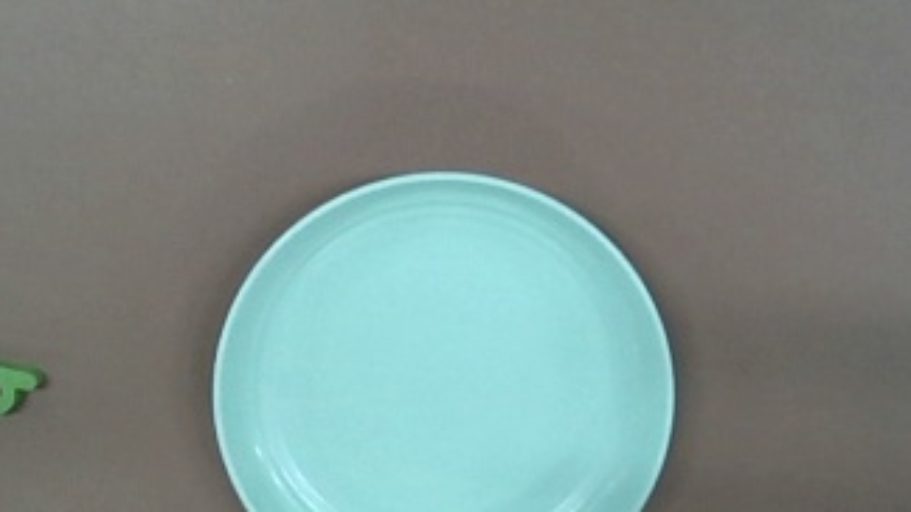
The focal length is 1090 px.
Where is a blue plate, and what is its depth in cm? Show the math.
Position in the image: (445, 364)
Opposite edges: (215, 395), (673, 395)
Size in the image = 673 − 215 = 458 px
Actual size ≈ 19.8 cm
Distance from the camera = focal length × actual size ÷ size in the image = 1090 × 19.8 ÷ 458 = 47.1 cm
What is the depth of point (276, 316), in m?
0.48
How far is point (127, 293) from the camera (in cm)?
48.9
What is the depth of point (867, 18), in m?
0.46
